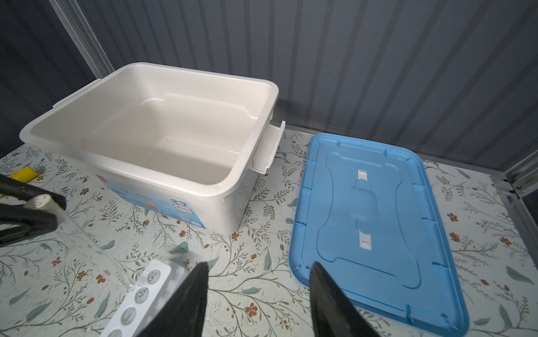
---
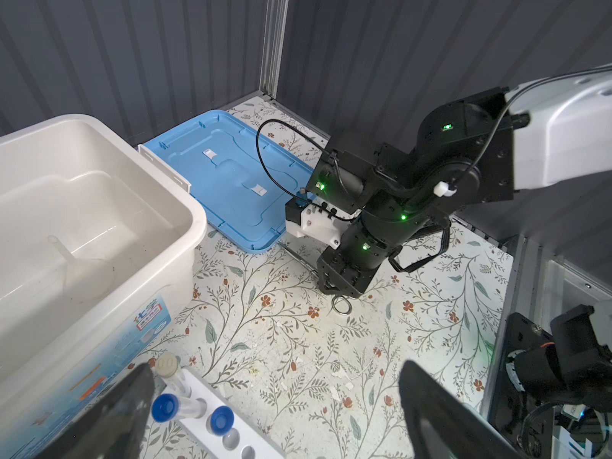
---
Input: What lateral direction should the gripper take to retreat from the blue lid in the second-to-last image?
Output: left
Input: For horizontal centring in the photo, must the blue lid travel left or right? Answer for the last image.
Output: right
